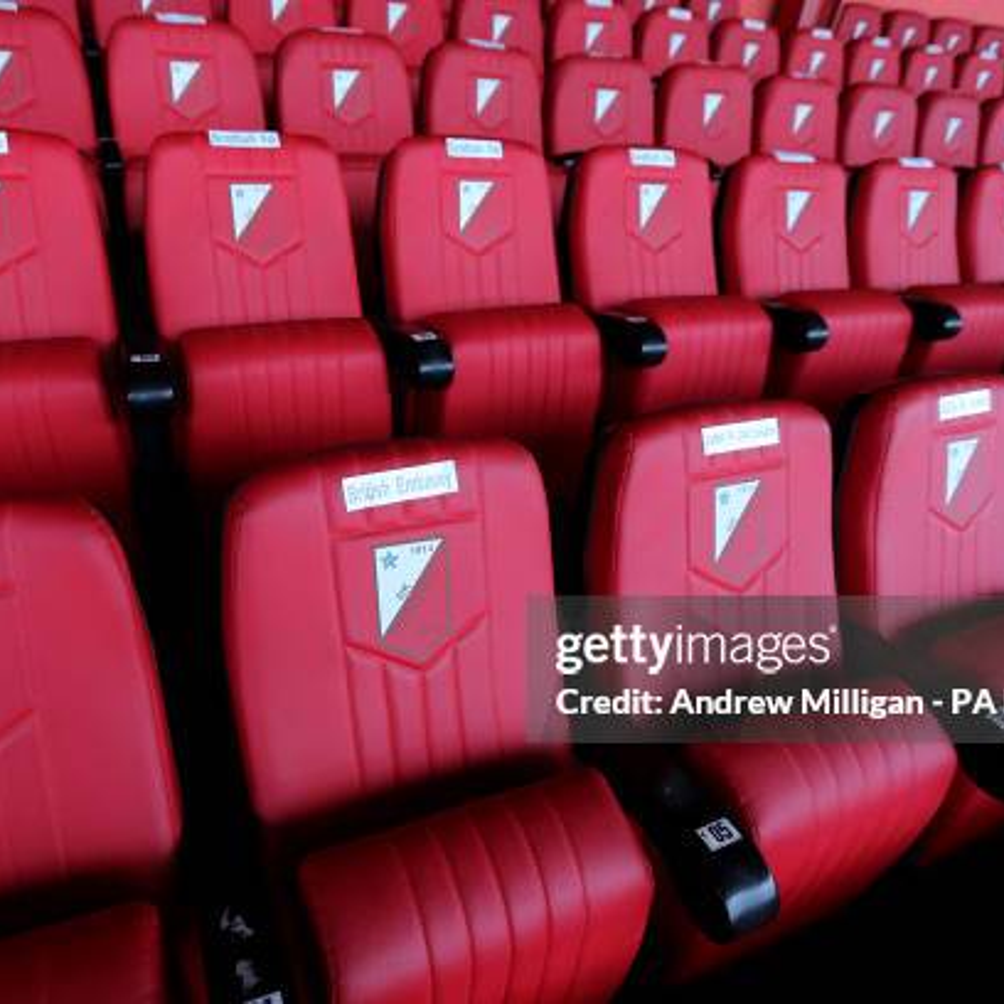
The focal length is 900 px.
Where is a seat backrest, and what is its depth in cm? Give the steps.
Location: (382, 623)
Edge pixels: (289, 840), (456, 441)
Size in pixels = sqrt((456 - 289)^2 + (840 - 441)^2) = 433 px
Actual size: about 53.9 cm
Depth = focal length * actual size / size in pixels = 900 * 53.9 / 433 = 112.0 cm
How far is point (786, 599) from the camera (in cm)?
137.9
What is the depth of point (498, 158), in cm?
192.3
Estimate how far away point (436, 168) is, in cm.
185.5
